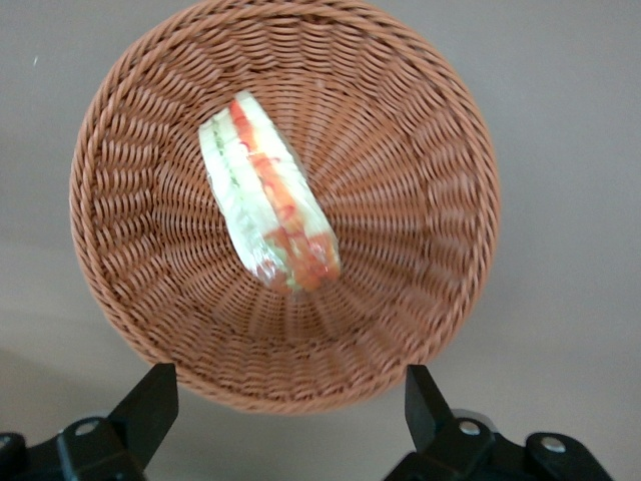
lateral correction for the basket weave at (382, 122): 2.2 in to the right
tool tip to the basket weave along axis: 5.9 in
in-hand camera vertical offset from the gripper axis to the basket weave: 4.8 in up
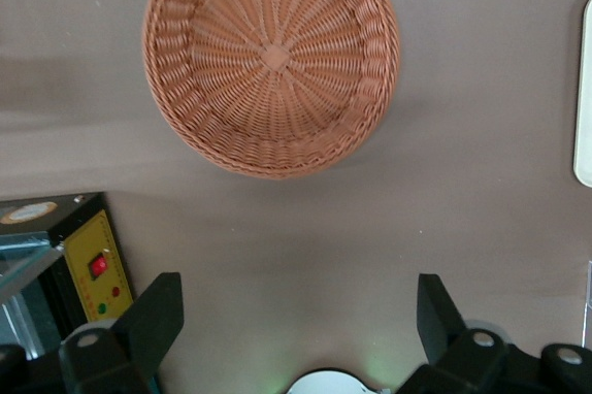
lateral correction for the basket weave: 2.4 in to the left
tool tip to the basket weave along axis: 14.2 in
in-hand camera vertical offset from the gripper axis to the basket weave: 5.5 in up
